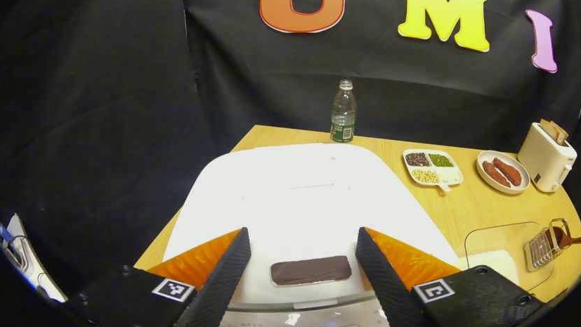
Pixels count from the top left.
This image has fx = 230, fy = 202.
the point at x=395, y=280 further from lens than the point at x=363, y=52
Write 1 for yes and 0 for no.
0

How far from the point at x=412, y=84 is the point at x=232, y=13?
25.0 inches

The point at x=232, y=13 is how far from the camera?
21.4 inches

